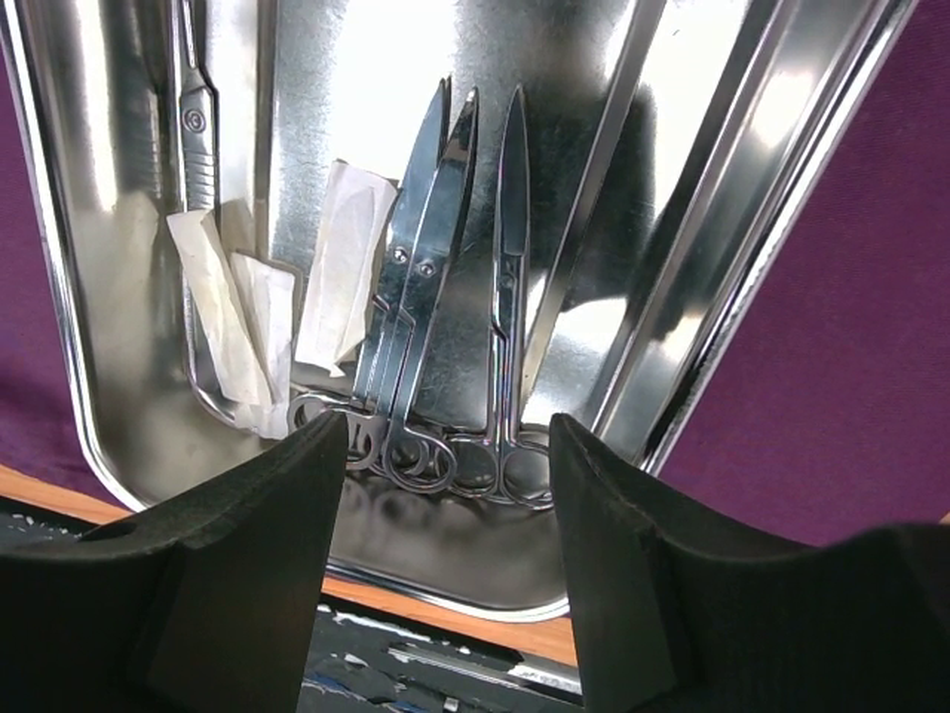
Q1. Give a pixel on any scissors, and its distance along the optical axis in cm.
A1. x=431, y=268, 16.8 cm

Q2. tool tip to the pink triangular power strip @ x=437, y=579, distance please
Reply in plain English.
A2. I can't tell, because I don't see any pink triangular power strip.

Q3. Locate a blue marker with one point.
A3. I can't find the blue marker in this picture.

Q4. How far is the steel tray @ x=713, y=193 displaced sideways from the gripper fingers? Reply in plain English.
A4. Relative to the jaws, the side-to-side position of the steel tray @ x=713, y=193 is 6.8 cm right.

